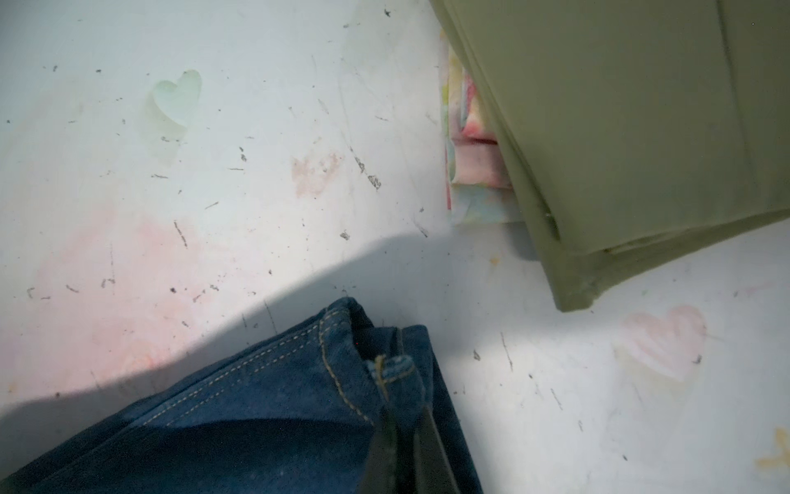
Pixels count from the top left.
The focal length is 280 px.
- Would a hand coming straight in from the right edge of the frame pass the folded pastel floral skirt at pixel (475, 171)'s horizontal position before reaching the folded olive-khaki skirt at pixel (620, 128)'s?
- no
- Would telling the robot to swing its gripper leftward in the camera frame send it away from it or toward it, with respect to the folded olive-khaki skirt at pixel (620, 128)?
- away from it
